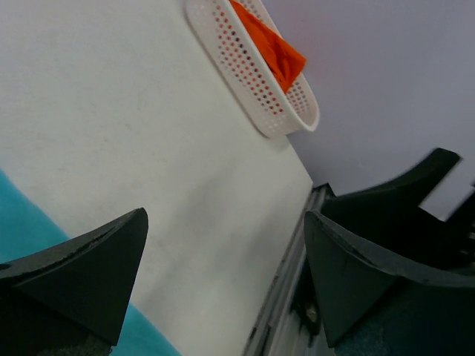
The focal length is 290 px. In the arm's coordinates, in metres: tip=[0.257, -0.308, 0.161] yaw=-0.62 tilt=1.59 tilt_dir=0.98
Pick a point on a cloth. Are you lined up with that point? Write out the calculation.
Cloth: at (28, 231)
Going straight down, the gripper lands at: (89, 283)
Gap right in the picture ≈ -0.055 m
Gap up in the picture ≈ 0.016 m
Picture right, in the arm's axes = (cos(yaw), sin(yaw)) = (cos(-0.62), sin(-0.62)) = (0.814, -0.581)
Picture up, in the arm's axes = (-sin(yaw), cos(yaw)) = (0.581, 0.814)
Move = gap right × picture right + gap up × picture up = -0.055 × (0.814, -0.581) + 0.016 × (0.581, 0.814) = (-0.035, 0.045) m
Target = tip + move = (0.257, -0.308) + (-0.035, 0.045) = (0.222, -0.263) m
Distance to move = √((-0.035)² + 0.045²) = 0.057 m
Lined up (within 0.02 m)? 0.057 ≥ 0.02, so no
